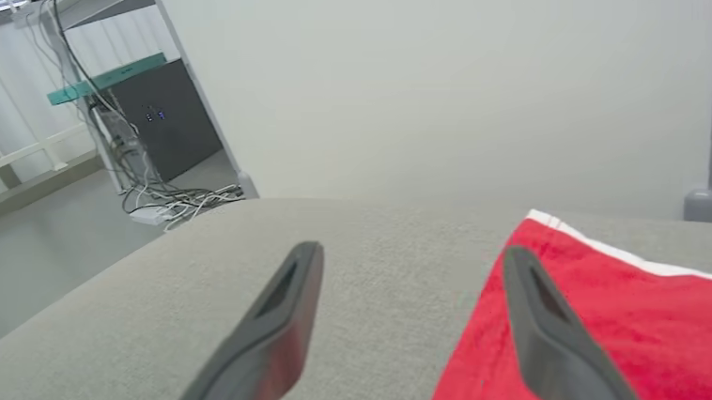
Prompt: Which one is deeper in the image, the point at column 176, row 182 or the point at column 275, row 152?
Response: the point at column 176, row 182

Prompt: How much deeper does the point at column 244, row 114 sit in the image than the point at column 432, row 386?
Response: around 841 mm

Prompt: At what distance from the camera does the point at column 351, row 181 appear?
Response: around 958 mm

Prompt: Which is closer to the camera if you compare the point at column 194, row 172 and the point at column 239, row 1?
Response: the point at column 239, row 1

